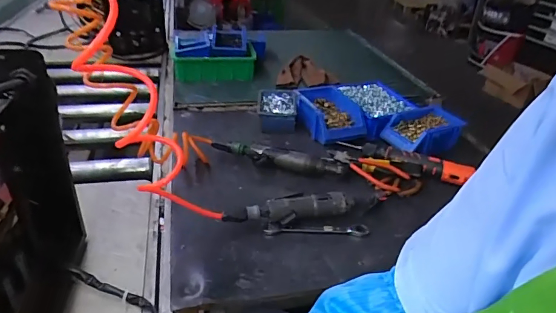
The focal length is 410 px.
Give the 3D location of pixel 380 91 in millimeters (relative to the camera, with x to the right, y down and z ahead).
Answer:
(266, -168, 1062)

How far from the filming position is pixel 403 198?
766mm

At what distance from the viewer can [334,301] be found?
0.307 m

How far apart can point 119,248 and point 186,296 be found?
15.9 cm

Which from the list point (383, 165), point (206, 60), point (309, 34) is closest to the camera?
point (383, 165)

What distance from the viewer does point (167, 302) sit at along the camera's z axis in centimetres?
54.9

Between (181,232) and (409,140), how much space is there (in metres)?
0.522

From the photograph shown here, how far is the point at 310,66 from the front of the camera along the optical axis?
1.280 metres

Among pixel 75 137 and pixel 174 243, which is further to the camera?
pixel 75 137

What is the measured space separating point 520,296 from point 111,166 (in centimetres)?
82.2

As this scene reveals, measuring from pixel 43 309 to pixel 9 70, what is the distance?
304 millimetres

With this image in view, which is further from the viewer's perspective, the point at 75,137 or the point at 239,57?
the point at 239,57

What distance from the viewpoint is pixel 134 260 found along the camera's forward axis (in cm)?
62.1

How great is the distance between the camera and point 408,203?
2.488 feet

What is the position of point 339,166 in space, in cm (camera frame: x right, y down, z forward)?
(12.2, 2.0, 80.9)

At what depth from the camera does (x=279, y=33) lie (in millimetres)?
1625

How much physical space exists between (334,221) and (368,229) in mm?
58

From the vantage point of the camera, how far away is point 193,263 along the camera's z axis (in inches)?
23.71

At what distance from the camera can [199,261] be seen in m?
0.606

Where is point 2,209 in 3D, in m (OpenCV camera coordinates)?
(-0.323, 0.062, 0.482)

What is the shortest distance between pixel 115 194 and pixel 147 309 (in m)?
0.293

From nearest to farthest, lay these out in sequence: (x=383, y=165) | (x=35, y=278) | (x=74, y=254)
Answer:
(x=35, y=278) → (x=74, y=254) → (x=383, y=165)

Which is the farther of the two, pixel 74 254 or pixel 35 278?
pixel 74 254
